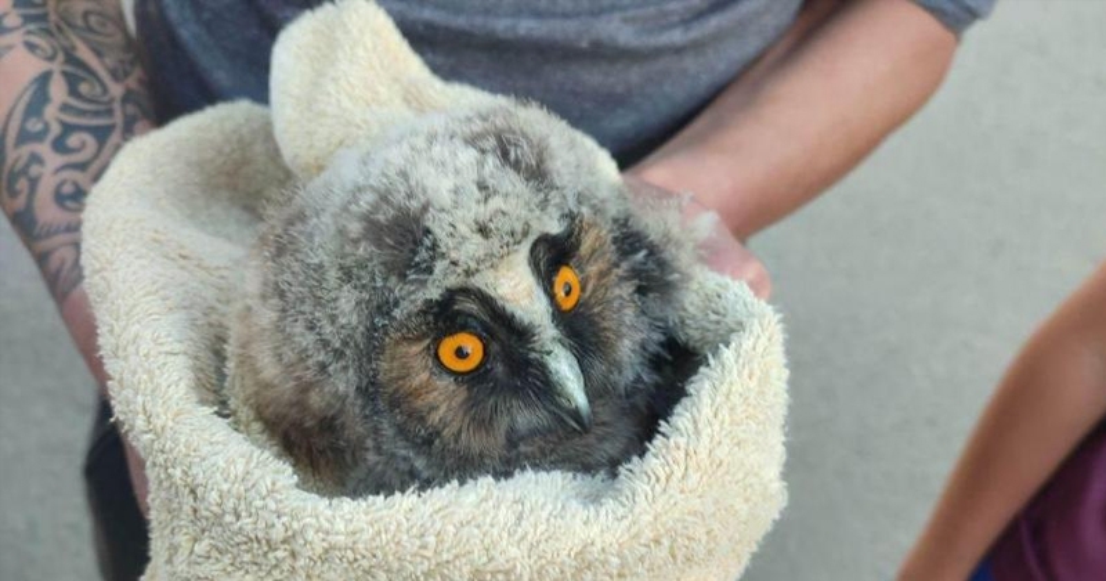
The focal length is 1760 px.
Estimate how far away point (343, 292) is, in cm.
53.5
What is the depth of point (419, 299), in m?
0.53
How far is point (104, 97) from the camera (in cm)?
72.0
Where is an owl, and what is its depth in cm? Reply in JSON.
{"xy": [462, 310], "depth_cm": 52.7}
